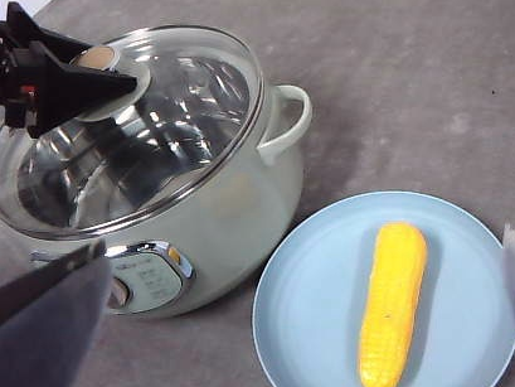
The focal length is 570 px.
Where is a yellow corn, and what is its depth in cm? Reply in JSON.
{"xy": [399, 254], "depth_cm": 42.8}
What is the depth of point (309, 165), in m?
0.57
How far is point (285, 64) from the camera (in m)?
0.70
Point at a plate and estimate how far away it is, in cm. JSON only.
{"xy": [314, 285], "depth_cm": 46.5}
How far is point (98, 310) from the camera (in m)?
0.12
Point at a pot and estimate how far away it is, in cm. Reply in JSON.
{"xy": [129, 188], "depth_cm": 55.8}
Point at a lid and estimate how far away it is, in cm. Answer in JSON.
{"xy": [122, 160], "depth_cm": 55.8}
